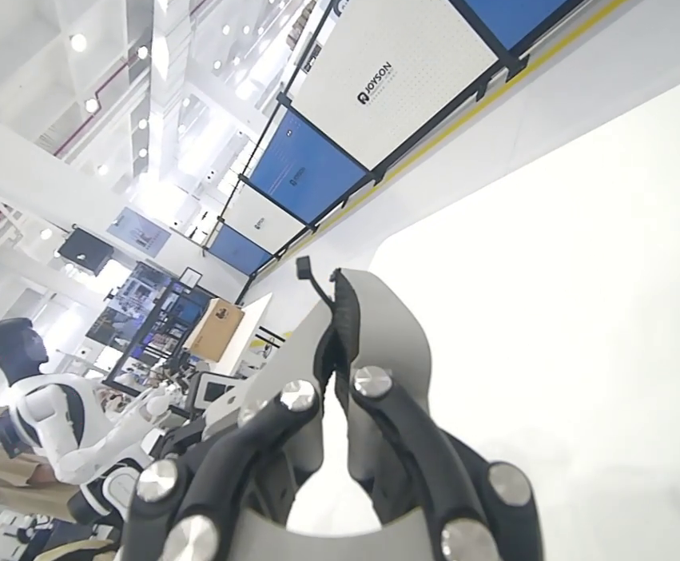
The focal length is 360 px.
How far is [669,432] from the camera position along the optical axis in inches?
7.84

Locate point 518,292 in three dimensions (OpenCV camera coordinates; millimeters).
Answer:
(188, 14, 359)

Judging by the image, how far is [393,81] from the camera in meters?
2.548

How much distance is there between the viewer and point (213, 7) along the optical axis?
15.858 ft

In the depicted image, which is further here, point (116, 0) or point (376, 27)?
point (116, 0)

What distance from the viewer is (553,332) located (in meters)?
0.300

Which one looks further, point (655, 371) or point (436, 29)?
point (436, 29)

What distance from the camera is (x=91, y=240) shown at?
3.896 m

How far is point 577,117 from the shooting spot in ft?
4.895

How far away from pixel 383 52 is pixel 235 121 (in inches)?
138.88

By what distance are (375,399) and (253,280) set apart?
5.278 metres

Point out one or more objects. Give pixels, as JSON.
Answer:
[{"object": "zip tie", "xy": [304, 269]}]

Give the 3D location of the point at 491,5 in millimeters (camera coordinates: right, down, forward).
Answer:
(859, -1543, 2013)

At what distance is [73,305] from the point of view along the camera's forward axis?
4.716 meters

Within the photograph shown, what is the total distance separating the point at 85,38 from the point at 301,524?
5.148 meters

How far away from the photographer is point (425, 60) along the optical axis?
7.753 ft

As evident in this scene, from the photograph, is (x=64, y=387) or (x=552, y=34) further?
(x=552, y=34)

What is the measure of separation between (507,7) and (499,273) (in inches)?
91.56
